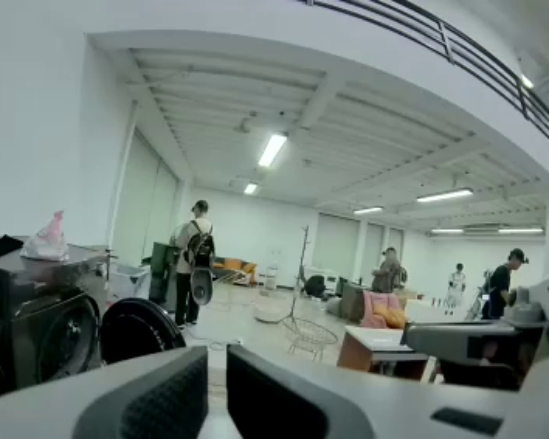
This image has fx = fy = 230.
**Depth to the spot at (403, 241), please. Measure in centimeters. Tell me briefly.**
The camera is separated from the spot at (403, 241) by 558.3cm.

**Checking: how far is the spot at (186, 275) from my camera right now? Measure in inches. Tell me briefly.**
From the lens, the spot at (186, 275) is about 102.6in away.

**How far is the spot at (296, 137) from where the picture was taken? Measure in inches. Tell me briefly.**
The spot at (296, 137) lies at roughly 129.6in from the camera.

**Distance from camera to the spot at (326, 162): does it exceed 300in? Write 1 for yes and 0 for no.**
0

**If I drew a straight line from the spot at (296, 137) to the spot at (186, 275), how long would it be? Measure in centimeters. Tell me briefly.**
A string stretched from the spot at (296, 137) to the spot at (186, 275) would measure 238.6cm.

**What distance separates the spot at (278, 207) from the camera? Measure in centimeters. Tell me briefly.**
From the viewpoint of this photo, the spot at (278, 207) is 527.7cm away.

